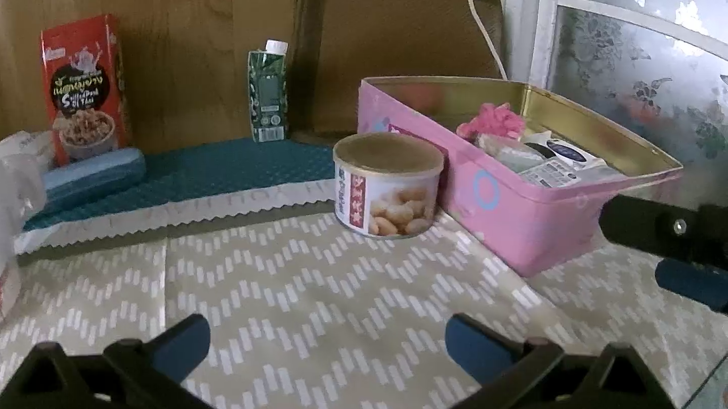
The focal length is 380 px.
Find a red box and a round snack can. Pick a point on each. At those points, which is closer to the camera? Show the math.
Red box: at (83, 65), depth ≈ 30.2 cm
Round snack can: at (386, 175), depth ≈ 25.0 cm
Compare the depths: 25.0 < 30.2
Answer: round snack can
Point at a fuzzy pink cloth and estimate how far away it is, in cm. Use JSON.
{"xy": [496, 120], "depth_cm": 40.6}
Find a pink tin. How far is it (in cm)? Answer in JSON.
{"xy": [535, 227], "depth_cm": 22.0}
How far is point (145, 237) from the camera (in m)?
0.27
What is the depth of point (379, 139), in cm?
30.0
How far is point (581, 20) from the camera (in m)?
0.47
